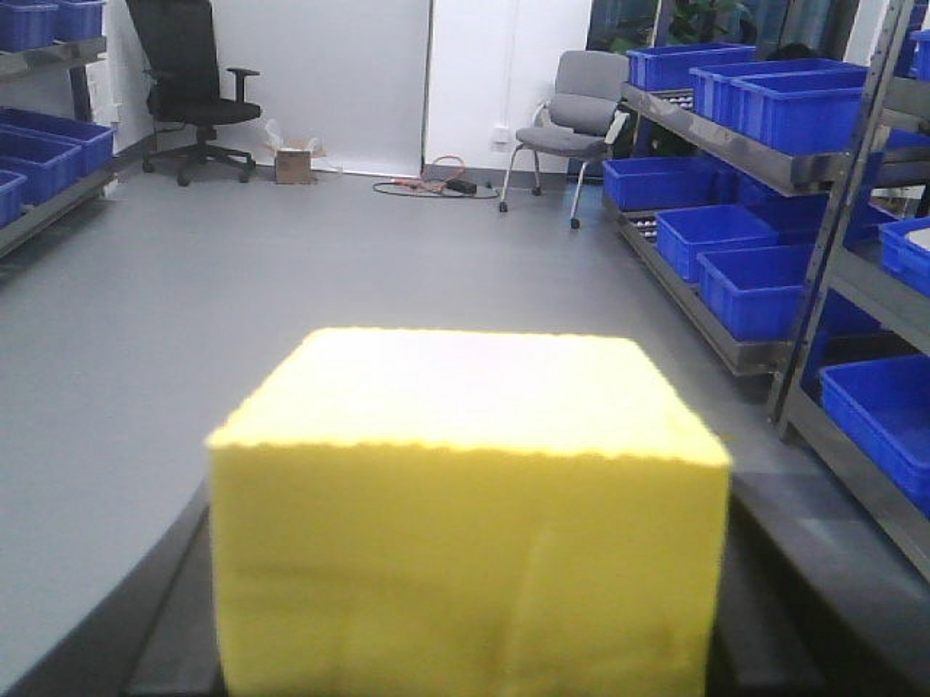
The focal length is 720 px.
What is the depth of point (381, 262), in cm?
305.5
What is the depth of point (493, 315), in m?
2.62
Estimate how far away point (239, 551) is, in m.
0.07
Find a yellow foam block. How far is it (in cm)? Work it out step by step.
Pixel: (468, 508)
Edge pixels: (211, 511), (727, 511)
Span in pixels = 727 - 211 = 516 px
Physical span ≈ 5.3 cm
Depth = focal length · physical span / span in pixels = 720 · 5.3 / 516 = 7.4 cm
